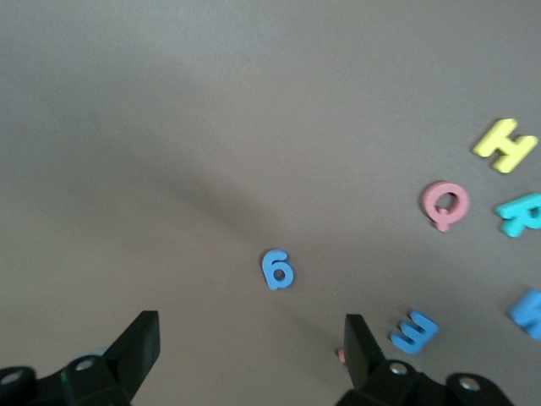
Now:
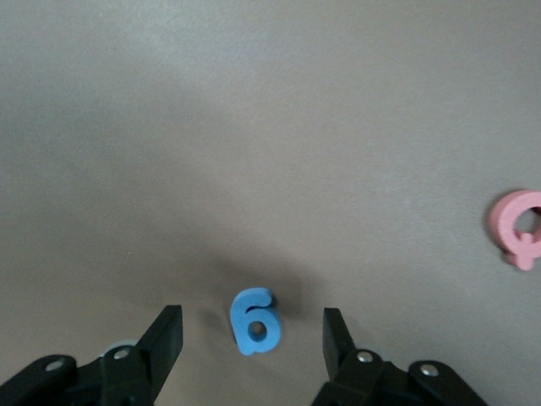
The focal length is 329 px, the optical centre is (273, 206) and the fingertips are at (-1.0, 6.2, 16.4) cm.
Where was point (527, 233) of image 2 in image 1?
[444, 208]
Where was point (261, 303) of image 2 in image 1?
[281, 258]
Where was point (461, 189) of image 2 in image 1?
[403, 181]
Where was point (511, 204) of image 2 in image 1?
[434, 190]
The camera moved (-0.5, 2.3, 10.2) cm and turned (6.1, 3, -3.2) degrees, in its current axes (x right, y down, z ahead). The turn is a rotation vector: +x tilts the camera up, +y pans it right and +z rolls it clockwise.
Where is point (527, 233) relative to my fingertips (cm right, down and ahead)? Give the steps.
Match in image 1: (444, 208)
Lens distortion: small
Without the rotation = (444, 208) rotated by (-6.1, -3, 3.2) degrees = (423, 252)
Disparity in x = 423 - 527 = -104 px
Pixels from centre = 423 - 273 = 150 px
Depth = (focal length * move right - pixels from centre * move ahead) / disparity = (329 * (-0.5) - 150 * 10.2) / (-104) = (-164.5 - 1530) / (-104) = -1694.5 / (-104) = 16.3 cm
Right of the camera: about 12.8 cm
Down from the camera: about 1.3 cm
From the fingertips = (right, down, depth) - fingertips = (12.8, 1.3, 16.3) - (-1.0, 6.2, 16.4) = (13.8, -4.9, -0.1) cm
Between the fingers? no
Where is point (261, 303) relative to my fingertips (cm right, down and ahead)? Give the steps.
Match in image 1: (281, 258)
Lens distortion: small
Without the rotation = (281, 258) rotated by (-6.1, -3, 3.2) degrees = (260, 295)
Disparity in y = 295 - 303 = -8 px, too small to triangulate
Estimated depth: about 16.8 cm
Right of the camera = (x - centre x) * depth / focal length = (261 - 273) * 16.8 / 329 = -0.6 cm
Down from the camera = (y - centre y) * depth / focal length = (303 - 206) * 16.8 / 329 = 5.0 cm
From the fingertips = (right, down, depth) - fingertips = (-0.6, 5.0, 16.8) - (-1.0, 6.2, 16.4) = (0.4, -1.2, 0.4) cm
Between the fingers? maybe
